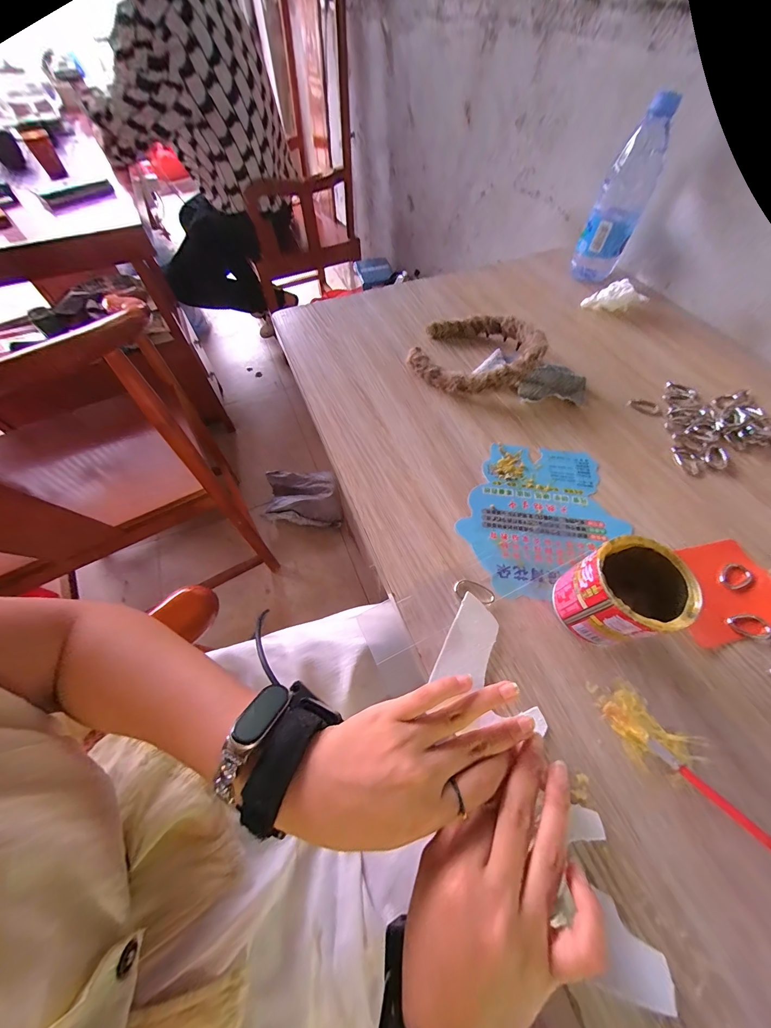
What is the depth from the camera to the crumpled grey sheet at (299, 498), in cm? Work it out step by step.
Edges: (264, 510), (343, 511)
Physical span across the view: about 26.8 cm
Span in the image = sqrt((343 - 264)^2 + (511 - 510)^2) = 79 px
Focal length: about 330 px
Depth = focal length * physical span / span in the image = 330 * 26.8 / 79 = 111.9 cm
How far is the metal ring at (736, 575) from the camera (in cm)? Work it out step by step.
Edges: (718, 578), (754, 578)
Physical span across the view: about 3.1 cm
Span in the image = 754 - 718 = 36 px
Depth = focal length * physical span / span in the image = 330 * 3.1 / 36 = 28.4 cm
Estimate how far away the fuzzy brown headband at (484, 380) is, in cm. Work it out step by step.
Edges: (406, 363), (547, 344)
Physical span across the view: about 17.9 cm
Span in the image = sqrt((547 - 406)^2 + (363 - 344)^2) = 142 px
Depth = focal length * physical span / span in the image = 330 * 17.9 / 142 = 41.6 cm
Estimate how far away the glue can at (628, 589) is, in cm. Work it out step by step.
Edges: (552, 590), (701, 590)
Physical span across the view: about 11.0 cm
Span in the image = 701 - 552 = 149 px
Depth = focal length * physical span / span in the image = 330 * 11.0 / 149 = 24.4 cm
